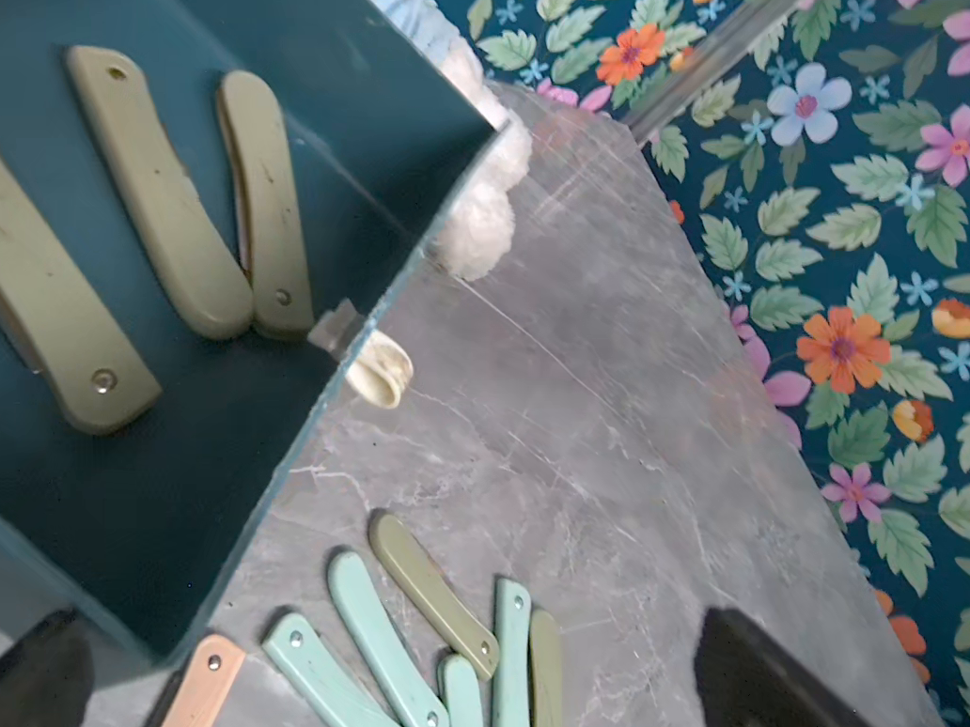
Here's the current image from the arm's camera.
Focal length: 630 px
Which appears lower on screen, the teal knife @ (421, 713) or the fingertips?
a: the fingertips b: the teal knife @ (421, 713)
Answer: b
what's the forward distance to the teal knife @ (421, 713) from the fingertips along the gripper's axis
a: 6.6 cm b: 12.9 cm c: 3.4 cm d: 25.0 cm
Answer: b
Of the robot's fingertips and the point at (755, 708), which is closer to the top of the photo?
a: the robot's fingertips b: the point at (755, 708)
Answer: a
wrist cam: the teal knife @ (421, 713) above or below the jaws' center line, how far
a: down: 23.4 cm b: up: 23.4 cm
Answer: a
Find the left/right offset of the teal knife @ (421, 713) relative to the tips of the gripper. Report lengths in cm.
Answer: Right: 0.7 cm.
